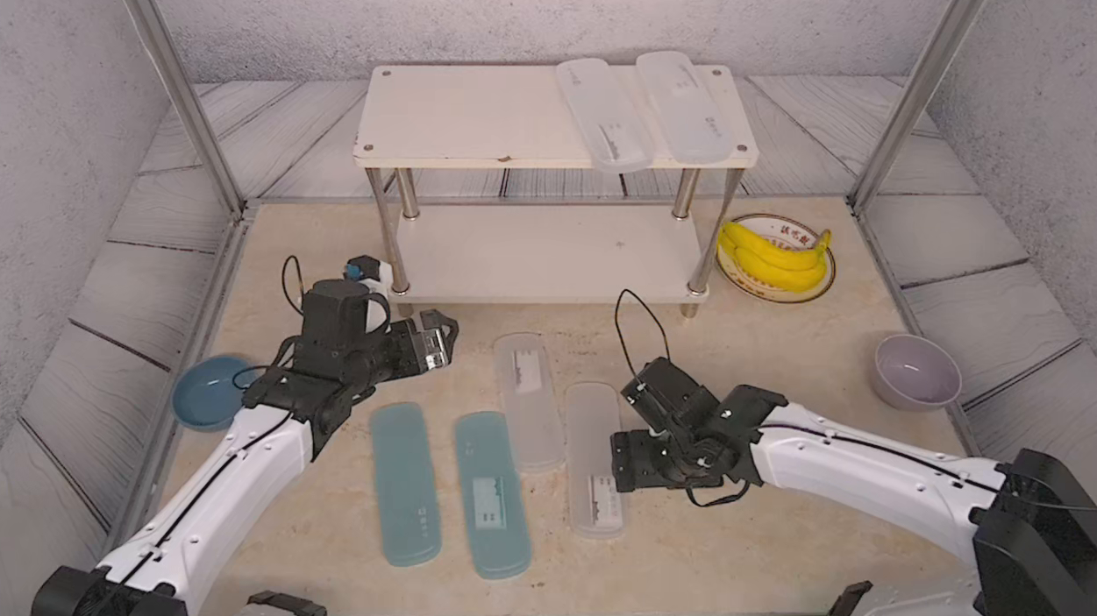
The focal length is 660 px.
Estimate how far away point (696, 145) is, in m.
0.814
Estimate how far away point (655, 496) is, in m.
0.884
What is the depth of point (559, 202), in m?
1.260
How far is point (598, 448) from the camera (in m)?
0.919
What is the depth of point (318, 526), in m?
0.858
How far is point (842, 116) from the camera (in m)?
1.142
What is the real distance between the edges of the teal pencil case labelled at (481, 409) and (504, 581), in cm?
22.8
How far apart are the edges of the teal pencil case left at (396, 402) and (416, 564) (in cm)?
22.3
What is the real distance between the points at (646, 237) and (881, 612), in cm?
61.8
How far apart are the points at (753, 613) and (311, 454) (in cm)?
57.2
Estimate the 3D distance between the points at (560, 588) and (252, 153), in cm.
87.8
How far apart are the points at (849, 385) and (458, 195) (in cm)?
73.5
